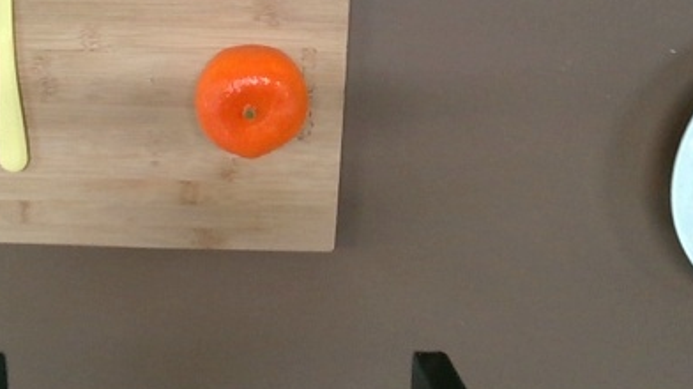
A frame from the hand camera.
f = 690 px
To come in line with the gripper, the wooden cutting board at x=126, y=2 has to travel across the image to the right.
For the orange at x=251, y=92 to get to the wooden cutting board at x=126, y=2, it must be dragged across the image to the left.
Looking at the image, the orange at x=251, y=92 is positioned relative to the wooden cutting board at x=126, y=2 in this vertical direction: down.
